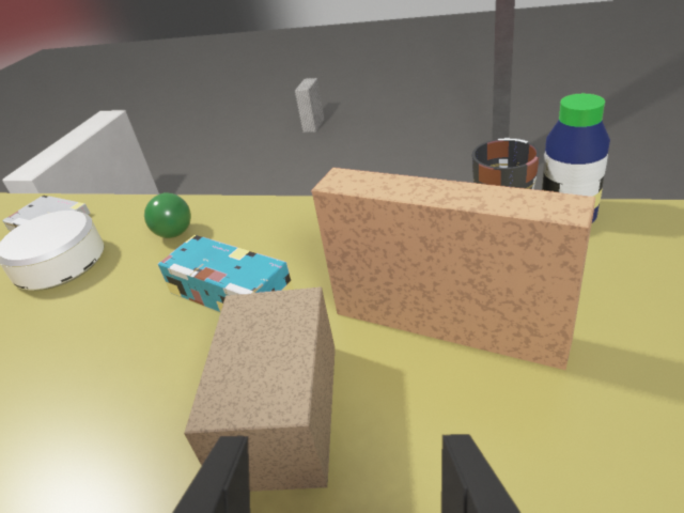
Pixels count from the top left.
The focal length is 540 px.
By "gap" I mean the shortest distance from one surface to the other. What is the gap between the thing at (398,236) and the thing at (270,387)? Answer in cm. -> 3.0 cm
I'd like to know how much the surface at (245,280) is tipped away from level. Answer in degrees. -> 0°
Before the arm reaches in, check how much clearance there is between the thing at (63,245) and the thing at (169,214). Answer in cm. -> 4.6 cm
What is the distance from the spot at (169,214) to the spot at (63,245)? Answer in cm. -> 9.3 cm
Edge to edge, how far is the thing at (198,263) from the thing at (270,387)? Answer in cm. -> 2.6 cm
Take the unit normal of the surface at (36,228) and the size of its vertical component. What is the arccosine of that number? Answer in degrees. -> 0°
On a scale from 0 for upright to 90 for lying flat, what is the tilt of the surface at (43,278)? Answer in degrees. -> 0°
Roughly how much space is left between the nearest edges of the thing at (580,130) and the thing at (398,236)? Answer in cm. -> 12.2 cm
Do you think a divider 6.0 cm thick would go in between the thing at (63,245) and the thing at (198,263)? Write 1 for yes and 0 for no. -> 1
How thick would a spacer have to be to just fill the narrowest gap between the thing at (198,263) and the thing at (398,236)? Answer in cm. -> 4.4 cm
